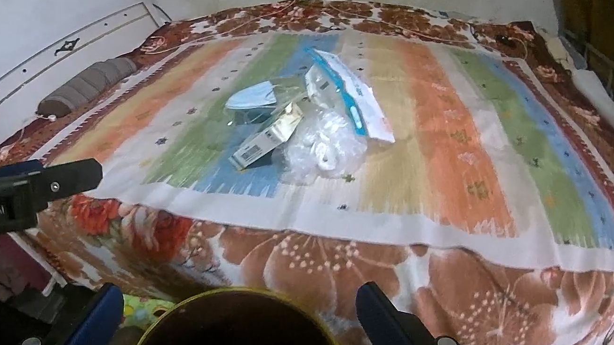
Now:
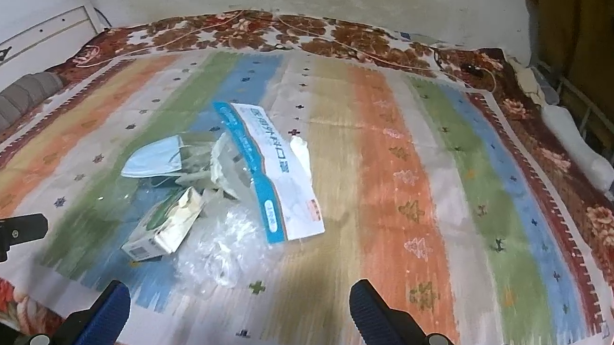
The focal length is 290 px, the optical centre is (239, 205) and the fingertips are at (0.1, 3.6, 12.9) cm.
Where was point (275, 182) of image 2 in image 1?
[355, 98]
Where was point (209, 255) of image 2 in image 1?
[313, 143]
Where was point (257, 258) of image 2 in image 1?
[349, 148]
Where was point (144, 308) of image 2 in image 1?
[256, 196]
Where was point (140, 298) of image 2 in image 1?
[252, 190]
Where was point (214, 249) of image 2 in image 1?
[316, 138]
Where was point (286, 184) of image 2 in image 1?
[362, 102]
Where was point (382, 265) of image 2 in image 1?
[443, 167]
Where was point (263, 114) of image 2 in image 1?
[338, 59]
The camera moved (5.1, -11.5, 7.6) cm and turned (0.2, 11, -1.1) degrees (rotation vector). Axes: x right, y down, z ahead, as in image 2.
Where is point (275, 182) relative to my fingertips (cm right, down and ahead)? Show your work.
In image 1: (355, 98)
Lens distortion: too large to triangulate
Depth by eye ≈ 29.1 cm
Right of the camera = (x − centre x) × depth / focal length = (275 − 239) × 29.1 / 290 = 3.6 cm
Down from the camera = (y − centre y) × depth / focal length = (182 − 205) × 29.1 / 290 = -2.3 cm
From the fingertips = (right, down, depth) − fingertips = (3.6, -2.3, 29.1) − (0.1, 3.6, 12.9) = (3.5, -5.9, 16.2) cm
Between the fingers? no
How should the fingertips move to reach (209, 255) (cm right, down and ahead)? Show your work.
In image 1: (313, 143)
Lens distortion: small
With the camera's turn undone = (313, 143) rotated by (-0.2, -11, 1.1) degrees = (257, 147)
Shift in y = 147 − 255 = -108 px
Pixels from centre = 147 − 205 = -58 px
Depth = (focal length × move down − pixels from centre × move ahead) / shift = (290 × (-11.5) − (-58) × 7.6) / (-108) = (-3335 − (-440.8)) / (-108) = -2894.2 / (-108) = 26.8 cm
Right of the camera = (x − centre x) × depth / focal length = (209 − 239) × 26.8 / 290 = -2.8 cm
Down from the camera = (y − centre y) × depth / focal length = (255 − 205) × 26.8 / 290 = 4.6 cm
From the fingertips = (right, down, depth) − fingertips = (-2.8, 4.6, 26.8) − (0.1, 3.6, 12.9) = (-2.9, 1.0, 13.9) cm
Between the fingers? no
